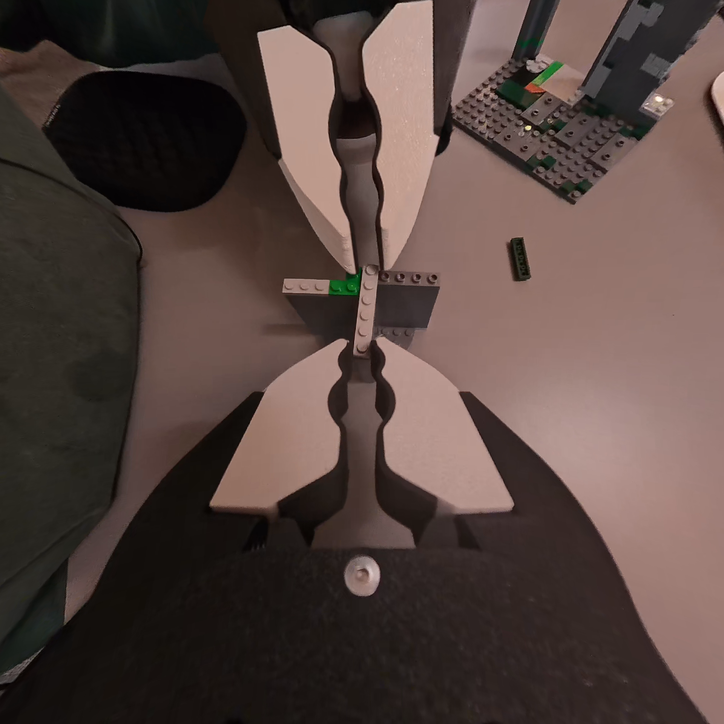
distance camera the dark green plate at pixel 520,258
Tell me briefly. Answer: The dark green plate at pixel 520,258 has a depth from the camera of 214 millimeters.
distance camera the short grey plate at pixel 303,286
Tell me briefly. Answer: The short grey plate at pixel 303,286 has a depth from the camera of 154 millimeters.
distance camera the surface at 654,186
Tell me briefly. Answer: The surface at 654,186 has a depth from the camera of 224 millimeters.
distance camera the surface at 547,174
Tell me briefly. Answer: The surface at 547,174 has a depth from the camera of 228 millimeters.
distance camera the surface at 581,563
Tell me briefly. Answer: The surface at 581,563 has a depth from the camera of 55 millimeters.
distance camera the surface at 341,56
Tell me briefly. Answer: The surface at 341,56 has a depth from the camera of 135 millimeters.
